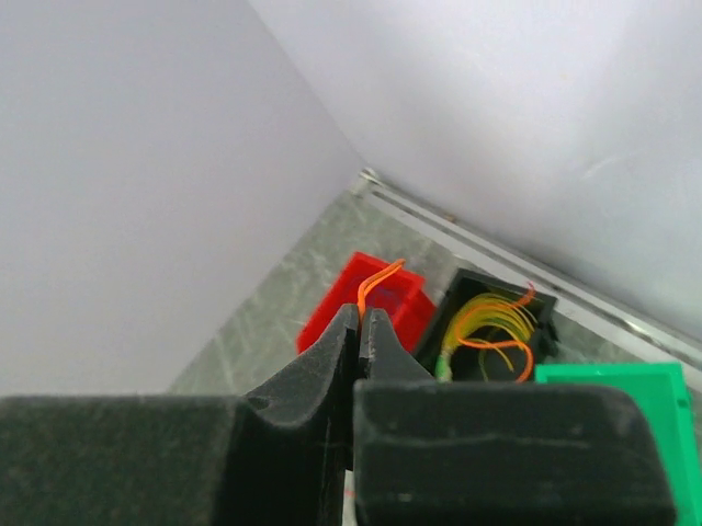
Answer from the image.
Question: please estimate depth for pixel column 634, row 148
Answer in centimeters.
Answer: 33.2 centimeters.

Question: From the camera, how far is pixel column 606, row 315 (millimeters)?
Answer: 527 millimeters.

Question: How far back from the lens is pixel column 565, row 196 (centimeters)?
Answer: 45.1 centimeters.

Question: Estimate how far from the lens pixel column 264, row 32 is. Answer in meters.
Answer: 0.649 meters.

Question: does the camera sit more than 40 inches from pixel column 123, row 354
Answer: No.

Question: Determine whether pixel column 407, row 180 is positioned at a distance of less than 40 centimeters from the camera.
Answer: No.

